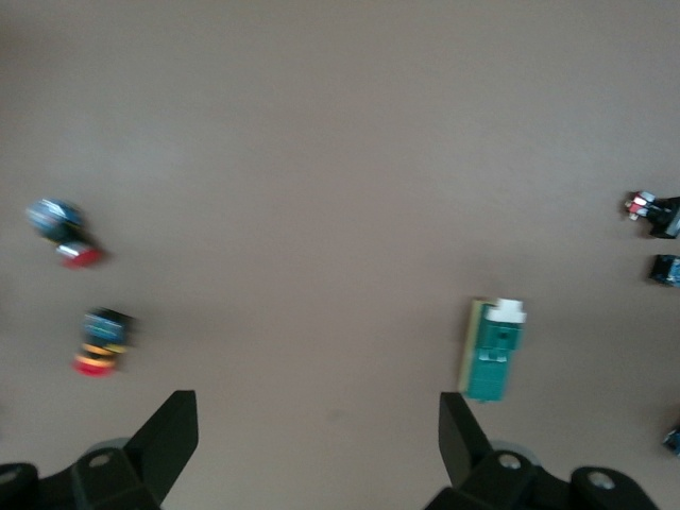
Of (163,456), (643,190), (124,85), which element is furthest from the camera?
(643,190)

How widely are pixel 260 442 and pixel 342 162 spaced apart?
0.377 m

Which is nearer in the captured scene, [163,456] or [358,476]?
[163,456]

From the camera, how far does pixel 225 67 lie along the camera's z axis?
18.68 inches

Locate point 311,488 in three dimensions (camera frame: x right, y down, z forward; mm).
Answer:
(-42, 308, 552)

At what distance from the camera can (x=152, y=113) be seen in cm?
47.9

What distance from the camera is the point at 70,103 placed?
47.5cm

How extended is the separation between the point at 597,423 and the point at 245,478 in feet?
1.575

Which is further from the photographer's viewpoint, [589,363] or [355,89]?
[589,363]

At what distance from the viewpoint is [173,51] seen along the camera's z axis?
0.470 metres

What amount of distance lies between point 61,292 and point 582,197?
65.9 centimetres

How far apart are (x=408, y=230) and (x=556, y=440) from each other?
0.354 metres

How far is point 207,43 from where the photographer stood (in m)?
0.470

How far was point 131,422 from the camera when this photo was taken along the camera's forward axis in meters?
0.531

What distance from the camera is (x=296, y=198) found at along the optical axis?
0.498 m

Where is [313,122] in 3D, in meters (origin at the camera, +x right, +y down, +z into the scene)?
(-0.035, -0.162, 0.486)

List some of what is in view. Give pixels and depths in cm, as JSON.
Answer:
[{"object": "red push buttons", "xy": [95, 368], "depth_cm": 49.0}]

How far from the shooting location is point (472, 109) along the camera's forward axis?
49.0 cm
